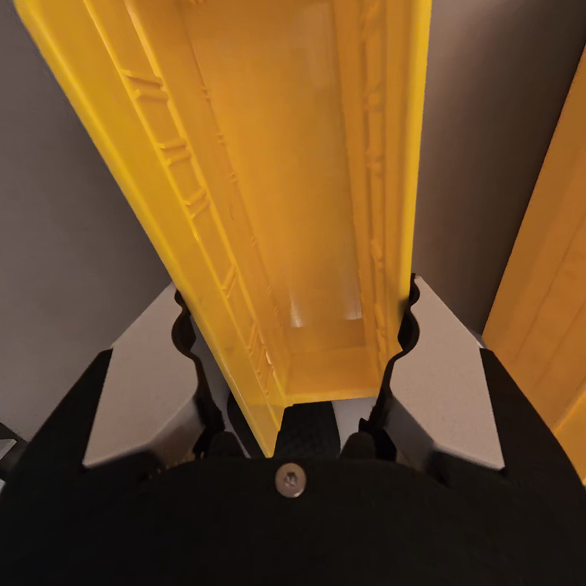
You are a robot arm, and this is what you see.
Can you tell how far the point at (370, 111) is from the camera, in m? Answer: 0.115 m
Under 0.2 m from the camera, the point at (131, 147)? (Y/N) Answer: Y
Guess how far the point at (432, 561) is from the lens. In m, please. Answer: 0.040 m
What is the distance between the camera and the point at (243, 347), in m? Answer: 0.163 m
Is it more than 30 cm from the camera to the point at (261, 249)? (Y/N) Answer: N
